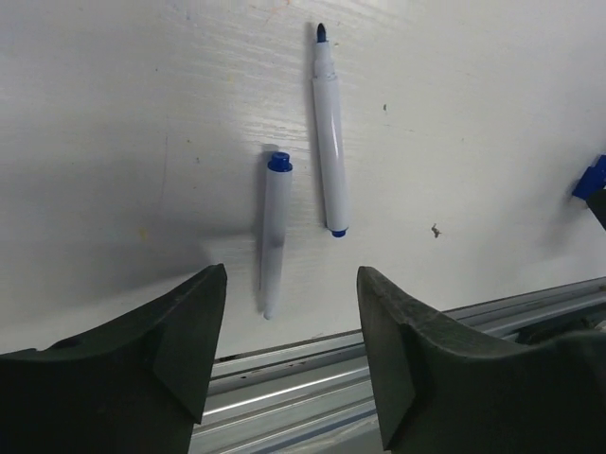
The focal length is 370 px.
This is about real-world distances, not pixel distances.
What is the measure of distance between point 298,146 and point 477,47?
9.4 centimetres

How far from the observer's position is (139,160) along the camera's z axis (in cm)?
12.1

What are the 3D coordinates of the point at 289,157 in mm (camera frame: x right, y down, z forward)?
(-7, -30, 147)

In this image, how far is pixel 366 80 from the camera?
145mm

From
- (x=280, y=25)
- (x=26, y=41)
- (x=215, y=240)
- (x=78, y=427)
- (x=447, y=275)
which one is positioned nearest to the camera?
(x=78, y=427)

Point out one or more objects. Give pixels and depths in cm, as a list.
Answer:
- blue cap [589, 178]: 26.6 cm

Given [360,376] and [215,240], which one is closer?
[215,240]

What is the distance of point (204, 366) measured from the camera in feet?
0.383

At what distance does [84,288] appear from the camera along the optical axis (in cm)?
13.4

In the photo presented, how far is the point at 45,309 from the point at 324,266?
118 mm

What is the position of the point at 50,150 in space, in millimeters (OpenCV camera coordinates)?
(-75, -24, 108)

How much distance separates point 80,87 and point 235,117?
46 mm

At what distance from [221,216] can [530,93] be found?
17.5 centimetres

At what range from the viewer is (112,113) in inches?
4.33

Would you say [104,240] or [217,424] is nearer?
[104,240]

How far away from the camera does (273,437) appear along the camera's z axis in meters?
0.252

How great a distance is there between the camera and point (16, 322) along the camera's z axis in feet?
0.422

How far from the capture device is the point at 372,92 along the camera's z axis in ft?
0.490
